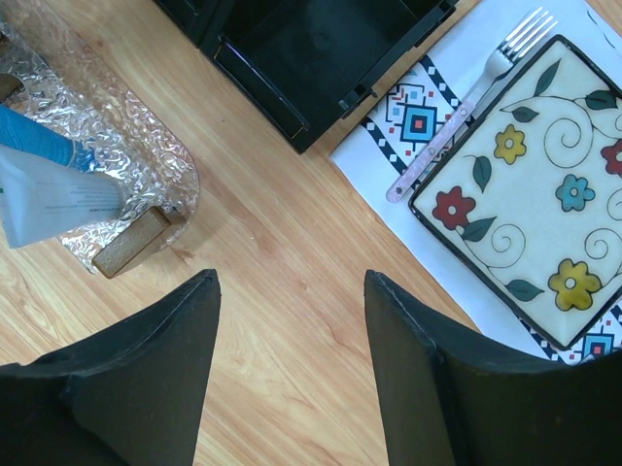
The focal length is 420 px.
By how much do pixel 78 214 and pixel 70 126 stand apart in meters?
0.12

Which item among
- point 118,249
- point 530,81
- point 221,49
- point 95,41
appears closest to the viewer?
point 118,249

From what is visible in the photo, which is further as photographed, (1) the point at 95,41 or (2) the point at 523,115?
(2) the point at 523,115

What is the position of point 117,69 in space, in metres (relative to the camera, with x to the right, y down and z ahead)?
(-0.168, -0.142, 0.352)

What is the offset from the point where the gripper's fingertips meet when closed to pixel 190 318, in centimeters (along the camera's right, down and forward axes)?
(-1.9, 0.5, -4.3)

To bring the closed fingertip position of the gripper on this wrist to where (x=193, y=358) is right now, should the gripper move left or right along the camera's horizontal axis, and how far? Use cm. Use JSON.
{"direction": "left", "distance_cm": 1.9}

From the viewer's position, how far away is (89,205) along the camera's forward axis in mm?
242

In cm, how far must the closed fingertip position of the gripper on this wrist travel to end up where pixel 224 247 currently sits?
23.3

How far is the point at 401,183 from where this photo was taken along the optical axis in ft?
1.25

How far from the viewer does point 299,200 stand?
14.95 inches

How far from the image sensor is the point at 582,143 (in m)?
0.40

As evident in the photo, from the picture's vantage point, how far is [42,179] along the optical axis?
19.9 cm

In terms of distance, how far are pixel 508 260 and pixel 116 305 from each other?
35.9 centimetres

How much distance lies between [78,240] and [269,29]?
0.24 m

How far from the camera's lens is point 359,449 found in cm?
40.1

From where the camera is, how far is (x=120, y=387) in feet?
0.21

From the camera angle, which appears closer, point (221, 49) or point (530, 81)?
point (221, 49)

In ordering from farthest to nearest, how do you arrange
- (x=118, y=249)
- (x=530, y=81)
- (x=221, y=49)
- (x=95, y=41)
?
(x=530, y=81), (x=95, y=41), (x=221, y=49), (x=118, y=249)

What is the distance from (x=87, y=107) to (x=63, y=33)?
77mm

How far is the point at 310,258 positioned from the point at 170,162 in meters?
0.15

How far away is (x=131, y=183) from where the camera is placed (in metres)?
0.32

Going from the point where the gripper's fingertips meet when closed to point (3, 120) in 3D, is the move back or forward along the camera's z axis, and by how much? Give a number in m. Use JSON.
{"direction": "forward", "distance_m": 0.078}

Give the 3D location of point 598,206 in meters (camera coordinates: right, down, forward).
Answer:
(0.272, -0.026, 0.405)

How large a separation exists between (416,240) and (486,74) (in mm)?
168

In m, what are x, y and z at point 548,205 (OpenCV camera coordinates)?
(0.222, -0.026, 0.398)

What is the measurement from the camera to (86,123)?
0.32m

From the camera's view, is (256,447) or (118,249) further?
(256,447)
